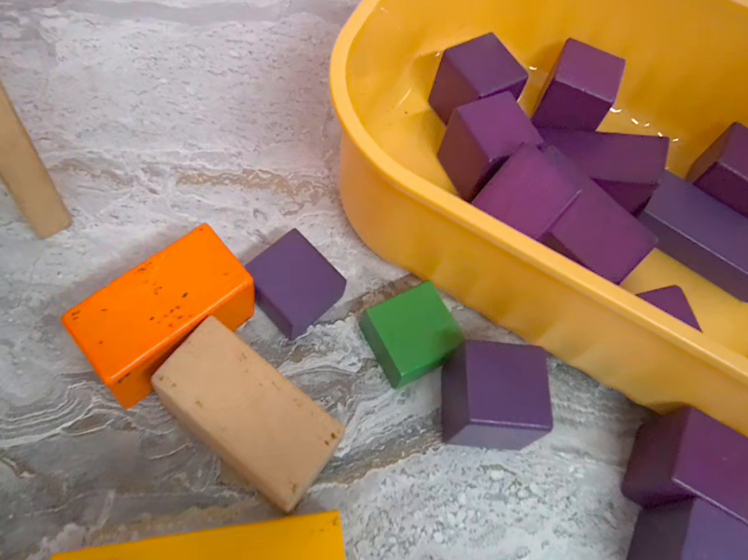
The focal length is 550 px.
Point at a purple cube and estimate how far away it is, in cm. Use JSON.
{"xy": [493, 374], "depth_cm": 19.2}
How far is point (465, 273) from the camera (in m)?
0.203
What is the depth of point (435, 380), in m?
0.220
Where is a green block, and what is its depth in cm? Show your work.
Location: (410, 329)
Endpoints: (374, 353), (449, 312)
Apparent span = √((449 − 374)² + (353 − 312)²) = 85 px
Real span ≈ 3.3 cm
Distance from the camera = focal length × real span / apparent span = 550 × 3.3 / 85 = 21.4 cm
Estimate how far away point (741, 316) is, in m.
0.246
